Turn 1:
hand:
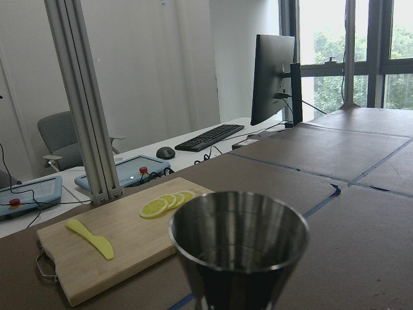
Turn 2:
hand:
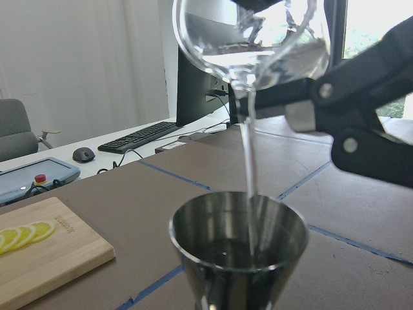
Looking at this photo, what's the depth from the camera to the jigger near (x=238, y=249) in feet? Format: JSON {"result_ft": 0.5}
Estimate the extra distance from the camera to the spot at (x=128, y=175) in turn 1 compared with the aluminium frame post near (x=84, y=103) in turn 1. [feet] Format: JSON {"result_ft": 1.4}
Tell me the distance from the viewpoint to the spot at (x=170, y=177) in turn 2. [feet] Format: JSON {"result_ft": 2.2}
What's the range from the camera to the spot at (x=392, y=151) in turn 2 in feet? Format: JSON {"result_ft": 0.3}
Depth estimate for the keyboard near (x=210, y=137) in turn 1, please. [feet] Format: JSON {"result_ft": 4.8}
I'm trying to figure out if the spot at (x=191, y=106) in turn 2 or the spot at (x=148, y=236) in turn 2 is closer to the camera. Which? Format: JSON {"result": "spot at (x=148, y=236) in turn 2"}
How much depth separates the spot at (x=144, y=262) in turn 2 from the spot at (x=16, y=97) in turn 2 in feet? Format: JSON {"result_ft": 5.9}
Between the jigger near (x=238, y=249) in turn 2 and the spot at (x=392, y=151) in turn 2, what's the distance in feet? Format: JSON {"result_ft": 0.3}
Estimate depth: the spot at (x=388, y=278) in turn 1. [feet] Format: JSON {"result_ft": 1.3}
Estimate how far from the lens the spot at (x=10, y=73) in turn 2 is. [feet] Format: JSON {"result_ft": 7.1}
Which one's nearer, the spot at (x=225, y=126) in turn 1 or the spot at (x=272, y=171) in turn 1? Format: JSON {"result": "spot at (x=272, y=171) in turn 1"}
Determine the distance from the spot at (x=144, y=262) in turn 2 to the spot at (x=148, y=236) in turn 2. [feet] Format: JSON {"result_ft": 0.2}
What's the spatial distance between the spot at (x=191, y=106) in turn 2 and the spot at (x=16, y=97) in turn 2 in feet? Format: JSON {"result_ft": 6.1}
